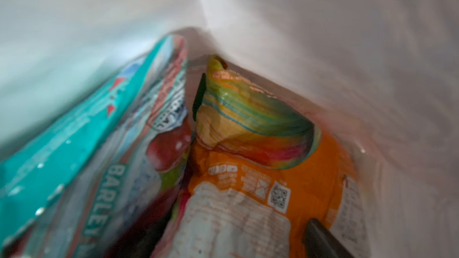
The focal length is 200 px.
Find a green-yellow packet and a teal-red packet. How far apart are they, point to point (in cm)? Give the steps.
Green-yellow packet: pixel (247, 122), depth ≈ 9.5 cm
Teal-red packet: pixel (81, 165), depth ≈ 5.5 cm
Difference in the image plane ≈ 5.1 cm
Depth difference = 9.5 - 5.5 = 4.0 cm
Straight-line distance = √(difference in the image plane² + depth difference²) = √(5.1² + 4.0²) = 6.5 cm
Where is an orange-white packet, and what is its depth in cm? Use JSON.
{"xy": [247, 210], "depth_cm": 8.2}
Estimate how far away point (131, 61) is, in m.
0.062
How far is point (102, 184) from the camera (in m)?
0.061
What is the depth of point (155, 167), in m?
0.072
